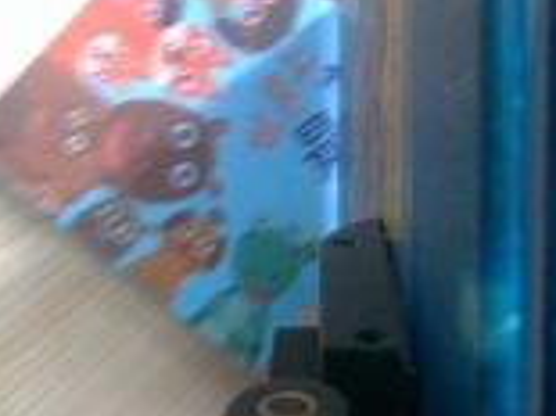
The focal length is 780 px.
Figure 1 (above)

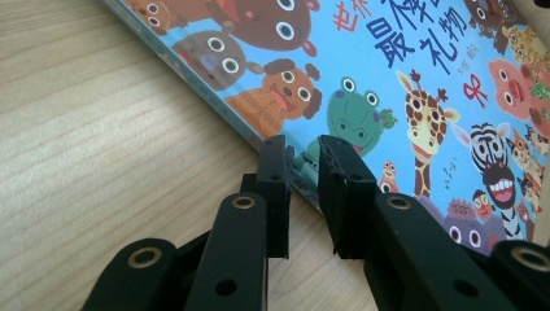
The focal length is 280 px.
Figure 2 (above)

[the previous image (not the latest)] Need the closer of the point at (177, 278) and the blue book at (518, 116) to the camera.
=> Of the point at (177, 278) and the blue book at (518, 116), the camera is closer to the blue book at (518, 116).
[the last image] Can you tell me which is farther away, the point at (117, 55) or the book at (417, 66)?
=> When the point at (117, 55) and the book at (417, 66) are compared by camera distance, the farther is the book at (417, 66).
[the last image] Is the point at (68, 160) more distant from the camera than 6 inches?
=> Nope.
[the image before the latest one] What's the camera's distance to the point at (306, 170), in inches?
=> The point at (306, 170) lies at roughly 13.5 inches from the camera.
